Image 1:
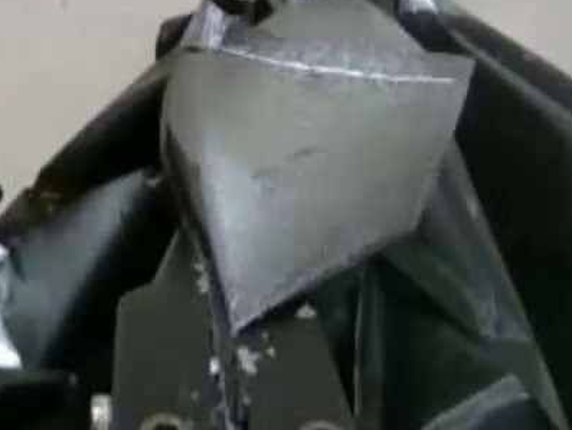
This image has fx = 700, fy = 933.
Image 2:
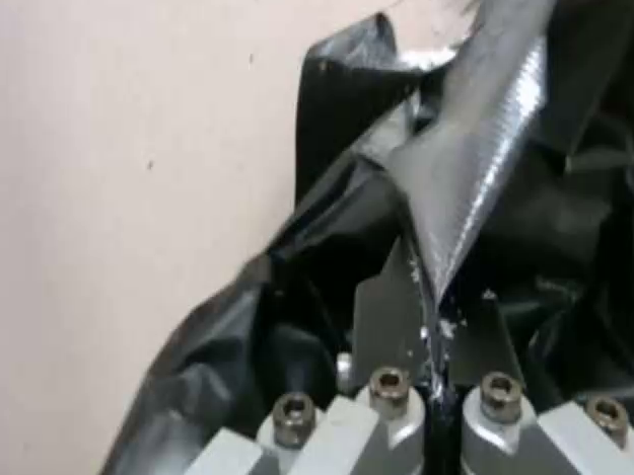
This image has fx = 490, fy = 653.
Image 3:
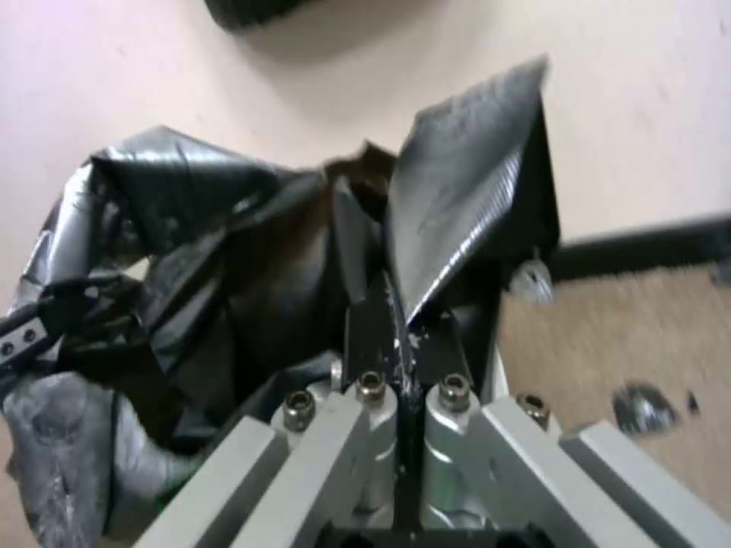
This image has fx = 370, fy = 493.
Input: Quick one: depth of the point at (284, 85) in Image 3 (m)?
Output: 0.492
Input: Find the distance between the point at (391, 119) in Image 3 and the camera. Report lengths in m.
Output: 0.493
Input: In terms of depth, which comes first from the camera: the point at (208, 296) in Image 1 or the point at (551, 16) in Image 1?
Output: point at (208, 296) in Image 1
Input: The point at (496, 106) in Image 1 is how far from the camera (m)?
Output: 0.363
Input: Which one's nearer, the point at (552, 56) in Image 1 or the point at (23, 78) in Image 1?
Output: point at (552, 56) in Image 1
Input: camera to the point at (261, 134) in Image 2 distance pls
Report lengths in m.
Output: 0.414
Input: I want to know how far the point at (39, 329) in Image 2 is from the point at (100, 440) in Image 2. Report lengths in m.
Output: 0.140
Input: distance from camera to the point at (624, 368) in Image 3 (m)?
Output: 0.480
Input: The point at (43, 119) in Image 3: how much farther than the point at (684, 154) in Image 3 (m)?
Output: 0.147
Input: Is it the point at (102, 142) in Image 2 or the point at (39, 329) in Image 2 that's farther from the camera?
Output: point at (39, 329) in Image 2
